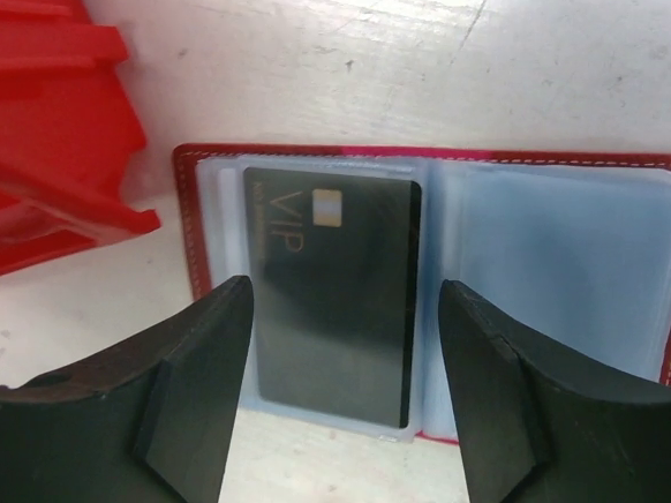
Going 0.9 inches along the direction the fingers point: short of the dark credit card at (x=331, y=224) still? Format: JSON
Answer:
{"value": false}
Is the card holder at (x=570, y=233) positioned to the left or right of the gripper in this frame? Format: JSON
Answer:
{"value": "right"}
